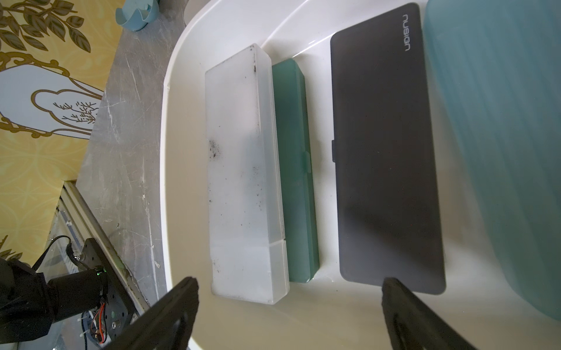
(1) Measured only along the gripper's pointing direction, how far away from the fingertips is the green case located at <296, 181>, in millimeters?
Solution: 99 millimeters
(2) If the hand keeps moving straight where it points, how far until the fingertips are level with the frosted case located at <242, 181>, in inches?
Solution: 3.7 inches
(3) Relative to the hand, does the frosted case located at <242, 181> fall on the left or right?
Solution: Left
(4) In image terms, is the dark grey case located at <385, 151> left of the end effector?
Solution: No
